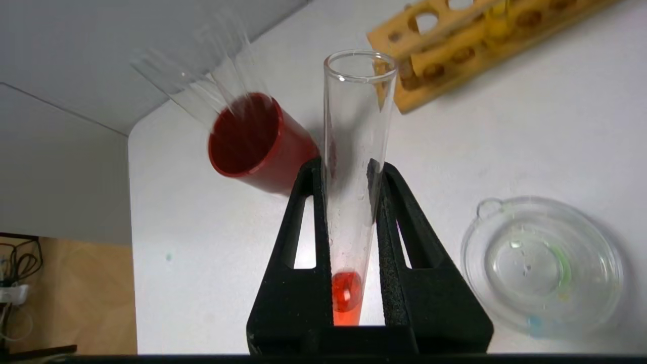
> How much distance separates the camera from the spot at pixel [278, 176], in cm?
30.1 centimeters
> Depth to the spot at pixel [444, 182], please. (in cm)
29.5 centimeters
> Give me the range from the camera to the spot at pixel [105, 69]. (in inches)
17.3 inches
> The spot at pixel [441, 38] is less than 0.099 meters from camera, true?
No
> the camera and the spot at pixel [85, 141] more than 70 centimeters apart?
No
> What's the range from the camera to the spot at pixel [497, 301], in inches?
9.9 inches
